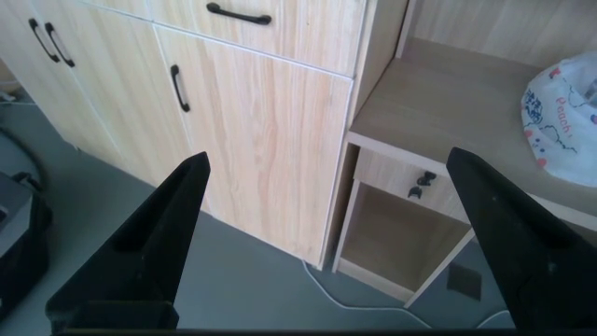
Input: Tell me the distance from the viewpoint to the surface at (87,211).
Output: Approximately 1208 millimeters
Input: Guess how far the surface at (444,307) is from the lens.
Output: Approximately 1048 millimeters
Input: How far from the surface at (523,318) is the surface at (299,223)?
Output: Approximately 803 millimeters
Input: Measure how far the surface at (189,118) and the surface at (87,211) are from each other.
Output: Approximately 767 millimeters
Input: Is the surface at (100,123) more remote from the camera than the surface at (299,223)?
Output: Yes
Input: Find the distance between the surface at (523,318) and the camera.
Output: Approximately 86 millimeters
